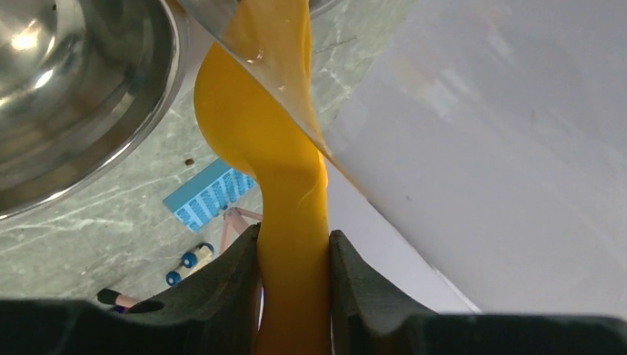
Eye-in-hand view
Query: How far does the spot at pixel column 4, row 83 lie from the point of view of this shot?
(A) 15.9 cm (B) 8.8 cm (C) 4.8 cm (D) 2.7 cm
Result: A
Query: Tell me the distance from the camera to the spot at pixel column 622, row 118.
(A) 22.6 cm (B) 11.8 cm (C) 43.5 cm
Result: C
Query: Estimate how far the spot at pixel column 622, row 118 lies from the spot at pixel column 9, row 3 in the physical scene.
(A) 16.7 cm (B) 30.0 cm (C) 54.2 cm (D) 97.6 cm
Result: C
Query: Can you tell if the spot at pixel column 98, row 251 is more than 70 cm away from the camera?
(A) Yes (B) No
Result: B
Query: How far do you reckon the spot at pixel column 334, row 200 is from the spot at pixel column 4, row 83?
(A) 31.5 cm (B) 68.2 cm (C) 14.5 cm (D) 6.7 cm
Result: B
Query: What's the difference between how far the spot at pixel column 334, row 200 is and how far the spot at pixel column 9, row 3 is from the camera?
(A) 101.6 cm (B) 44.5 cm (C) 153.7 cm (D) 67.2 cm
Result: D
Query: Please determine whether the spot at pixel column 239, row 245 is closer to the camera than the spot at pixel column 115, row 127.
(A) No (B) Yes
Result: B
